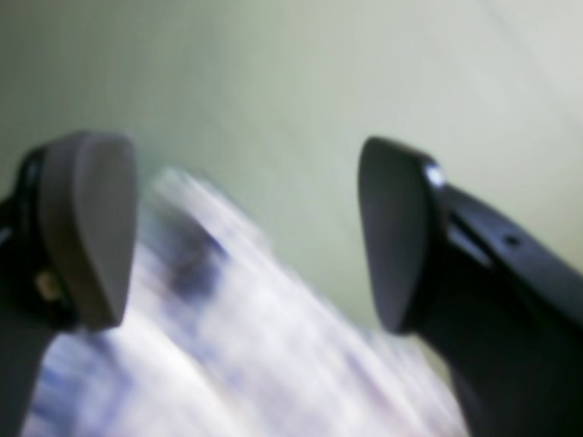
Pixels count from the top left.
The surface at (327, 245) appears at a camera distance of 12 inches.
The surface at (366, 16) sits 14 inches from the camera.
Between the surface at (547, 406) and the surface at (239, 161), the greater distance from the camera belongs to the surface at (239, 161).
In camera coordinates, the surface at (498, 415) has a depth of 3 inches.
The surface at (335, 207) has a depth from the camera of 12 inches.
